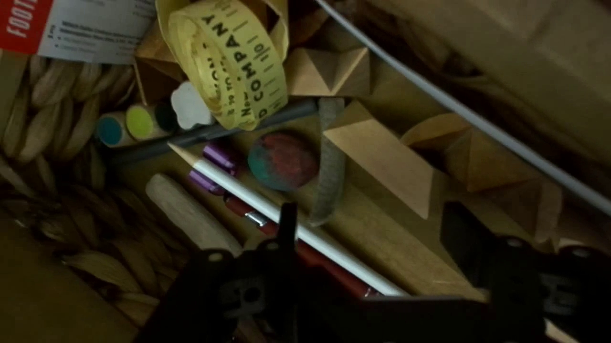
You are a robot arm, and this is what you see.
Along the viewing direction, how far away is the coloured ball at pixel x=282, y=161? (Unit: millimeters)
Depth: 178 mm.

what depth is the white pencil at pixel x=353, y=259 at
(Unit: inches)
I'd estimate 7.4 in.

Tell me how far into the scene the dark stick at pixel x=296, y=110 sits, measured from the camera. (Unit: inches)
The camera is 6.8 in from the dark stick at pixel x=296, y=110.

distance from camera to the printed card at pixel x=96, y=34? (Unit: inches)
Around 5.5 in.

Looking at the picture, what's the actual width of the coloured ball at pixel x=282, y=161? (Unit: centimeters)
Approximately 3.6 cm.

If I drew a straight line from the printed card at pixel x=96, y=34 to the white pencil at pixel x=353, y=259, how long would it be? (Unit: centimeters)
About 15.8 cm apart.

